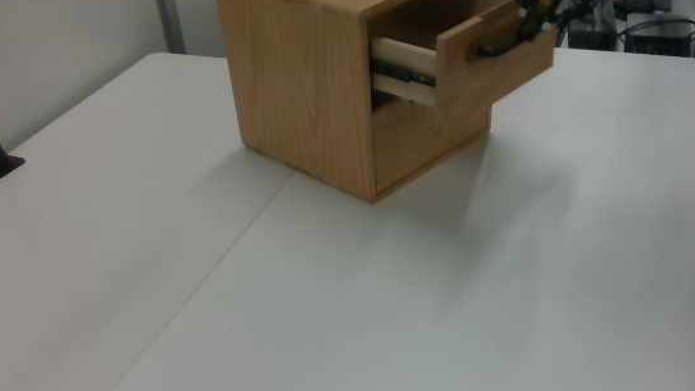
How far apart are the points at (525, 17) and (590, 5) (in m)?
0.094
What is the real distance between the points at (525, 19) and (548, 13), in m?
0.034
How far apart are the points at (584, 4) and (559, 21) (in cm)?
4.0
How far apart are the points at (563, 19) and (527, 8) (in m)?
0.054
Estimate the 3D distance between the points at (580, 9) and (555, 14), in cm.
3.6
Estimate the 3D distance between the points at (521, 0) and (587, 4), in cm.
9.3
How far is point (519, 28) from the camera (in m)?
1.145
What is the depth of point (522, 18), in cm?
113.9
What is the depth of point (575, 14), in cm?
110.5
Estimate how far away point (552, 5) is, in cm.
110.5
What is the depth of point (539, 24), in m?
1.132
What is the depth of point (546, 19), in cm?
112.2
